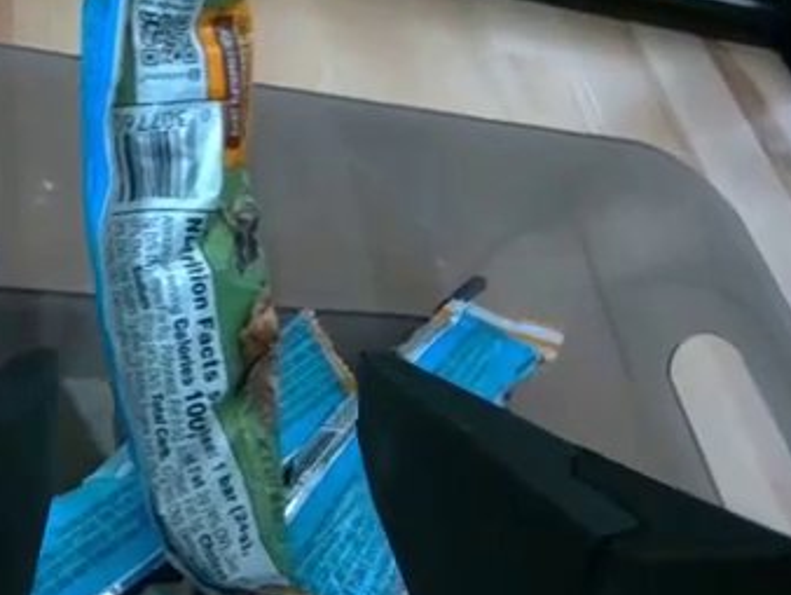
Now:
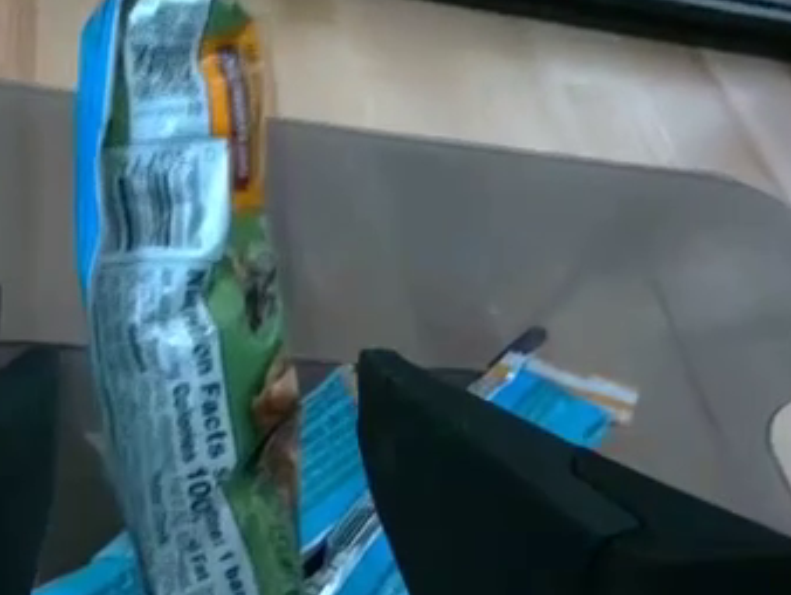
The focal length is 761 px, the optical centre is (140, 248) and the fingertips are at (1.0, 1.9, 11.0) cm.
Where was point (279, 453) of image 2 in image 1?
[261, 380]
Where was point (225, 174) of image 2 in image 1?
[219, 133]
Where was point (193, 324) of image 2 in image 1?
[190, 266]
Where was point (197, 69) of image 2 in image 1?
[196, 38]
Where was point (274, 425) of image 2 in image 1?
[258, 355]
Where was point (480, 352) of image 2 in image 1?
[427, 300]
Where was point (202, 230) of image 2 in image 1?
[198, 183]
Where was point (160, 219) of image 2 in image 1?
[161, 172]
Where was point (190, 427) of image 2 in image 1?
[189, 355]
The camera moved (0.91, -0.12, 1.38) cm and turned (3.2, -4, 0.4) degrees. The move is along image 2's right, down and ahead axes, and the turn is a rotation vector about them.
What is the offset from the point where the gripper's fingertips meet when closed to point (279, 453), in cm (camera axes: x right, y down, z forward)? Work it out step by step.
Match in image 1: (261, 380)
Lens distortion: small
Corrected for the turn = (261, 380) rotated by (-3.2, 4, -0.4) degrees = (319, 425)
Disparity in x = 319 − 279 = 40 px
Pixels from centre = 319 − 140 = 179 px
Depth = (focal length × move right − pixels from centre × move ahead) / disparity = (761 × 0.91 − 179 × 1.38) / 40 = (692.51 − 247.02) / 40 = 445.49 / 40 = 11.1 cm
Right of the camera = (x − centre x) × depth / focal length = (279 − 140) × 11.1 / 761 = 2.0 cm
Down from the camera = (y − centre y) × depth / focal length = (453 − 248) × 11.1 / 761 = 3.0 cm
From the fingertips = (right, down, depth) − fingertips = (2.0, 3.0, 11.1) − (1.0, 1.9, 11.0) = (1.0, 1.1, 0.1) cm
Is that point where the fingertips would close? maybe
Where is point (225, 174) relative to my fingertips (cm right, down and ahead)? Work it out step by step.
Match in image 1: (219, 133)
Lens distortion: small
Corrected for the turn = (219, 133) rotated by (-3.2, 4, -0.4) degrees = (272, 175)
Disparity in x = 272 − 225 = 47 px
Pixels from centre = 272 − 140 = 132 px
Depth = (focal length × move right − pixels from centre × move ahead) / disparity = (761 × 0.91 − 132 × 1.38) / 47 = (692.51 − 182.16) / 47 = 510.35 / 47 = 10.9 cm
Right of the camera = (x − centre x) × depth / focal length = (225 − 140) × 10.9 / 761 = 1.2 cm
Down from the camera = (y − centre y) × depth / focal length = (174 − 248) × 10.9 / 761 = -1.1 cm
From the fingertips = (right, down, depth) − fingertips = (1.2, -1.1, 10.9) − (1.0, 1.9, 11.0) = (0.2, -3.0, -0.1) cm
Is that point where the fingertips would close? no
